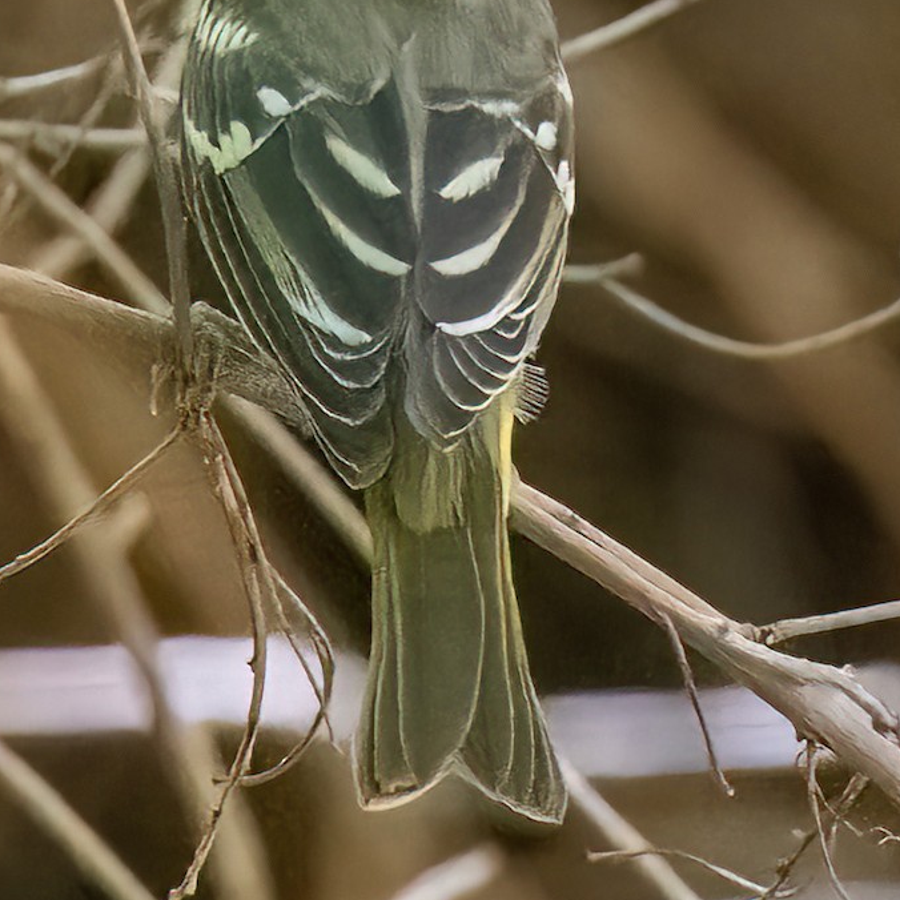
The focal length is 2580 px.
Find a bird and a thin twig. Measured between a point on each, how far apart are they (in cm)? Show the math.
Bird: at (413, 197), depth ≈ 38.8 cm
Thin twig: at (257, 622), depth ≈ 39.7 cm
Offset in the image plane ≈ 6.9 cm
Depth offset = 39.7 - 38.8 = 0.9 cm
Straight-line distance = √(offset in the image plane² + depth offset²) = √(6.9² + 0.9²) = 7.0 cm
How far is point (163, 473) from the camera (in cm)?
41.0
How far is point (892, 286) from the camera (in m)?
0.432
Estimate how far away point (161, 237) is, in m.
0.412
